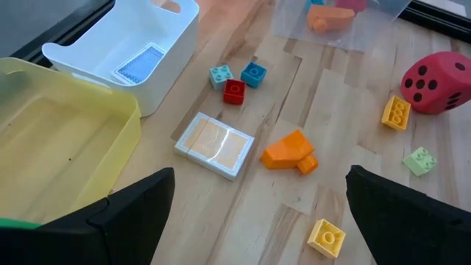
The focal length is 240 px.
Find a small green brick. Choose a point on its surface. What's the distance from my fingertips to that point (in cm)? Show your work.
Where the fingertips would meet: at (259, 176), depth ~ 11.0 cm
Small green brick: at (419, 161), depth ~ 35.8 cm
Forward = object depth - fingertip depth = 35.8 - 11.0 = 24.8 cm
Right of the fingertips ~ 26.7 cm
Down from the fingertips ~ 2.1 cm
Total distance = sqrt(forward**2 + right**2 + down**2) = sqrt(24.8**2 + 26.7**2 + 2.1**2) = 36.5 cm
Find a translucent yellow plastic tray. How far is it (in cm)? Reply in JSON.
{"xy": [71, 125], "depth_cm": 32.7}
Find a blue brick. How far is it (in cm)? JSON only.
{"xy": [254, 73], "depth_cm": 40.3}
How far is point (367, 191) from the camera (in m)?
0.09
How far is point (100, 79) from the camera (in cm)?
28.2
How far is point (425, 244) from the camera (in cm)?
6.5
